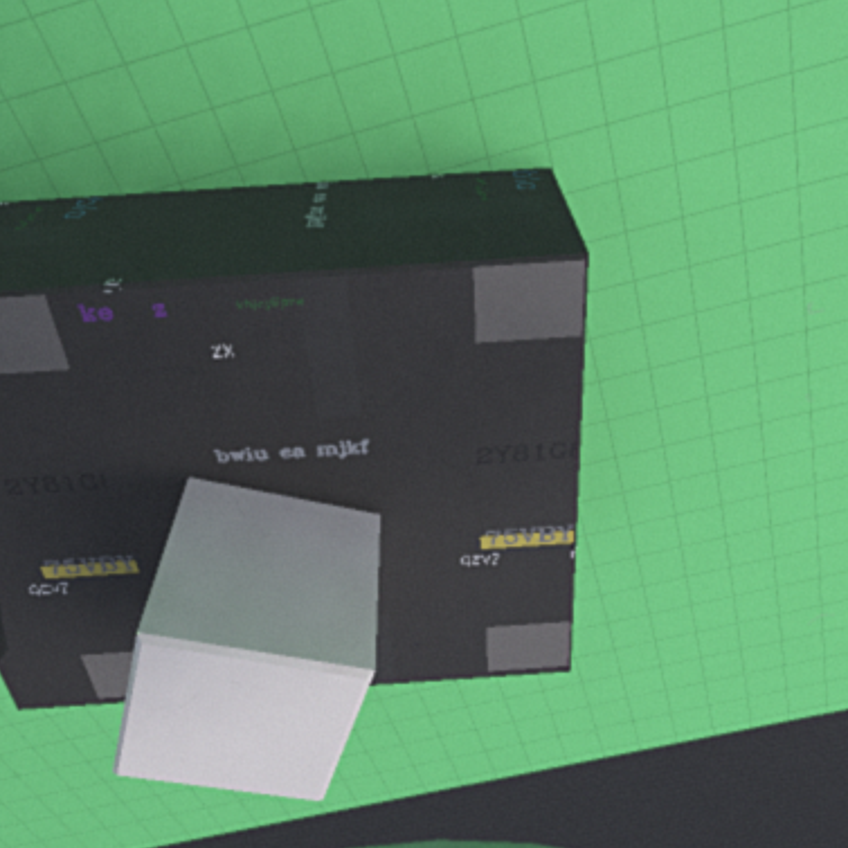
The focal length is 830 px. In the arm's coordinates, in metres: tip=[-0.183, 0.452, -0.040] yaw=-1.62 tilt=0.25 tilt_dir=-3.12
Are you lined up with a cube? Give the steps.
Cube: at (253, 644)
Going straight down, the gripper lands at: (425, 407)
Error right in the picture ~ -0.026 m
Error up in the picture ~ -0.018 m
Picture right, in the arm's axes = (cos(yaw), sin(yaw)) = (cos(-1.62), sin(-1.62)) = (-0.049, -0.999)
Picture up, in the arm's axes = (-sin(yaw), cos(yaw)) = (0.999, -0.049)
Move = error right * picture right + error up * picture up = -0.026 * (-0.049, -0.999) + (-0.018) * (0.999, -0.049) = (-0.017, 0.027) m
New position = tip + move = (-0.183, 0.452) + (-0.017, 0.027) = (-0.200, 0.479) m
Length of the move = sqrt((-0.017)**2 + 0.027**2) = 0.032 m
Lined up (within 0.02 m)? 0.032 >= 0.02, so no
